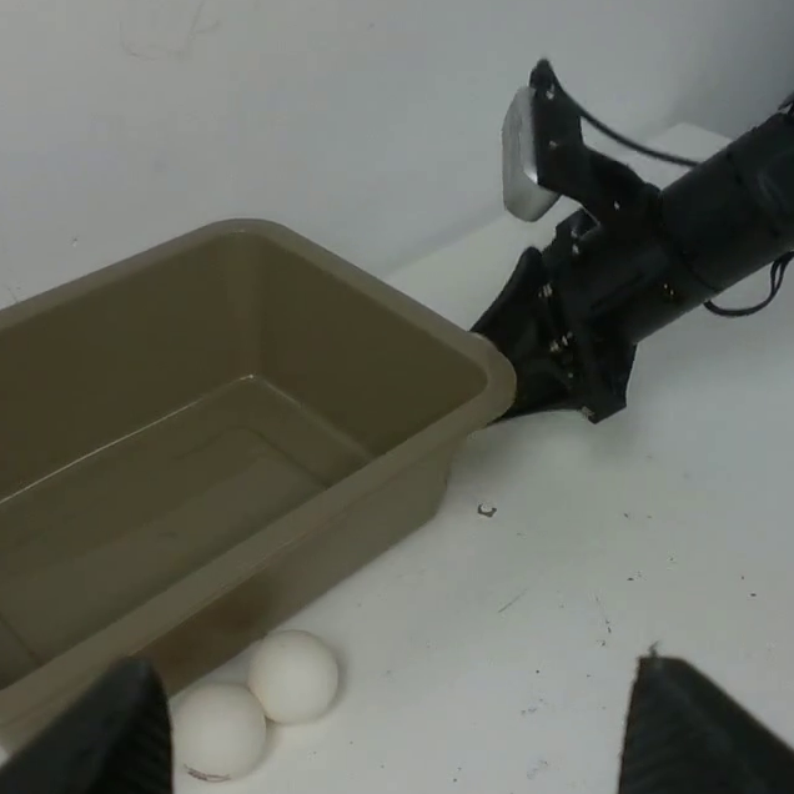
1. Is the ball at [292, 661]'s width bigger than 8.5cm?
no
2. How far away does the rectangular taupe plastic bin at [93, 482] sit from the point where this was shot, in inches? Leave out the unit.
24.4
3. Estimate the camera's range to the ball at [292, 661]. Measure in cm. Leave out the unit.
48.5
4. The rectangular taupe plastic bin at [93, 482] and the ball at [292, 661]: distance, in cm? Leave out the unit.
19.3
